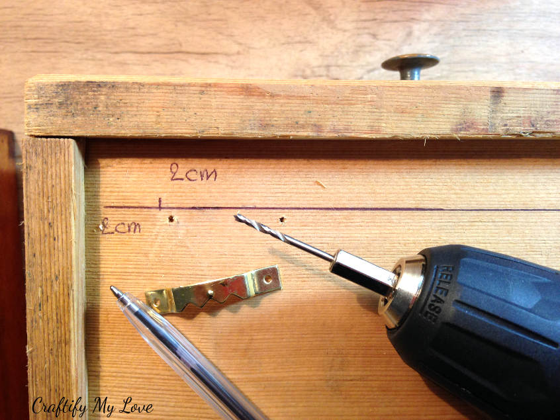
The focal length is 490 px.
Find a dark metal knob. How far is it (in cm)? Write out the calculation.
Pixel: (410, 65)
Edge pixels: (382, 67), (439, 61)
Size in the image = sqrt((439 - 382)**2 + (67 - 61)**2) = 57 px
Real size ~ 1.8 cm
Depth = focal length * real size / size in the image = 490 * 1.8 / 57 = 15.5 cm
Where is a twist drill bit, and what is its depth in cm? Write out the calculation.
Pixel: (337, 260)
Edge pixels: (235, 215), (394, 287)
Size in the image = sqrt((394 - 235)**2 + (287 - 215)**2) = 175 px
Real size ~ 4.4 cm
Depth = focal length * real size / size in the image = 490 * 4.4 / 175 = 12.3 cm
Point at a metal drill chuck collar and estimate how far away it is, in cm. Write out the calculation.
Pixel: (402, 290)
Edge pixels: (387, 327), (419, 254)
Size in the image = sqrt((419 - 387)**2 + (327 - 254)**2) = 80 px
Real size ~ 2.0 cm
Depth = focal length * real size / size in the image = 490 * 2.0 / 80 = 12.2 cm
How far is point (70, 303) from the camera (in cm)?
13.0
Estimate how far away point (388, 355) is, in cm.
13.6
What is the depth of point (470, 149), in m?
0.139
